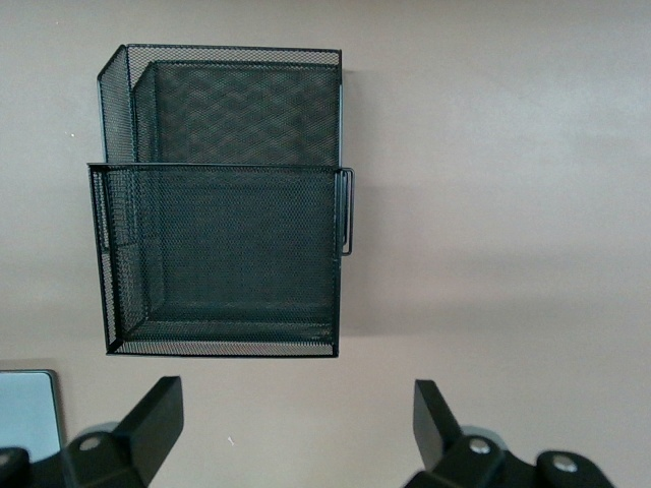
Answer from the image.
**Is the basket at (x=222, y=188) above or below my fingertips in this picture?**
Above

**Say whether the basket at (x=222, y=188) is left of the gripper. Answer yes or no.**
Yes

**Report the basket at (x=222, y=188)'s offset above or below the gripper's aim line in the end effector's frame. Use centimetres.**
up: 9.3

